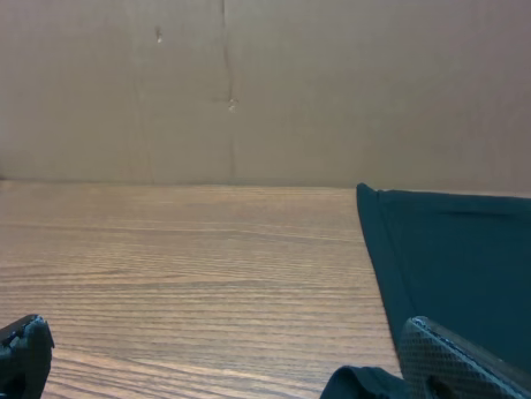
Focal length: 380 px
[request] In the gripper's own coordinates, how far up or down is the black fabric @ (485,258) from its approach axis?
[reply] 16.0 cm down
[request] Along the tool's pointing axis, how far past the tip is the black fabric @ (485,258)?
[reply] Roughly 27.7 cm
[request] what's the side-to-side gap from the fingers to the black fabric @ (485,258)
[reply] 28.8 cm right
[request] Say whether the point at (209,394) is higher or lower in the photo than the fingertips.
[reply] Lower
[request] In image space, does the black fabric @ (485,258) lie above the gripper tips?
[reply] Yes
